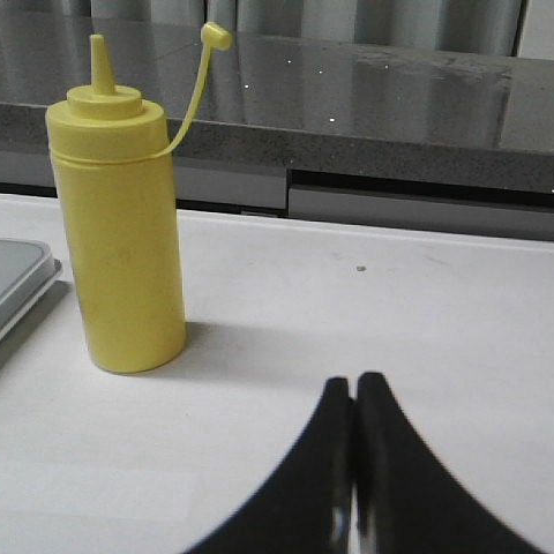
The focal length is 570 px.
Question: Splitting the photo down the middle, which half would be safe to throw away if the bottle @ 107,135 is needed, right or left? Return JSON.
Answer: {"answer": "right"}

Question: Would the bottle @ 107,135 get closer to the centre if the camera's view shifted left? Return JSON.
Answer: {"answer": "yes"}

